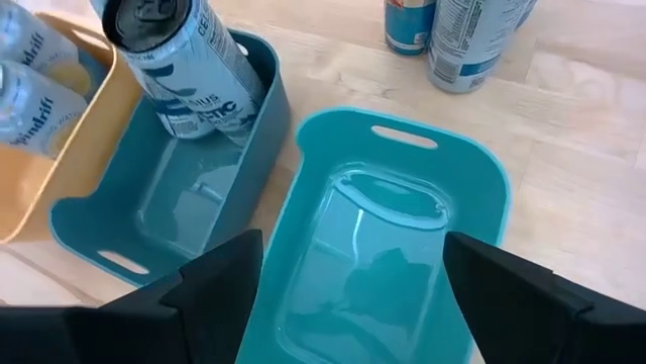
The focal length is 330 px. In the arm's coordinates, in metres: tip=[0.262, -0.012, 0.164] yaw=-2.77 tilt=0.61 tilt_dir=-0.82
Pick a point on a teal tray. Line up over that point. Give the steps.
Teal tray: at (389, 243)
Where the gripper would land: (388, 247)
Gap right in the image ≈ 0.001 m
Gap up in the image ≈ 0.004 m
Image right, in the arm's axes = (cos(yaw), sin(yaw)) = (cos(-2.77), sin(-2.77)) = (-0.932, -0.363)
Image up, in the arm's axes = (-sin(yaw), cos(yaw)) = (0.363, -0.932)
Move = gap right × image right + gap up × image up = 0.001 × (-0.932, -0.363) + 0.004 × (0.363, -0.932) = (0.001, -0.004) m
Goal = tip + move = (0.262, -0.012) + (0.001, -0.004) = (0.263, -0.016) m
Length of the move = √(0.001² + (-0.004)²) = 0.004 m
Lined up already (within 0.02 m)? 0.004 < 0.02, so yes
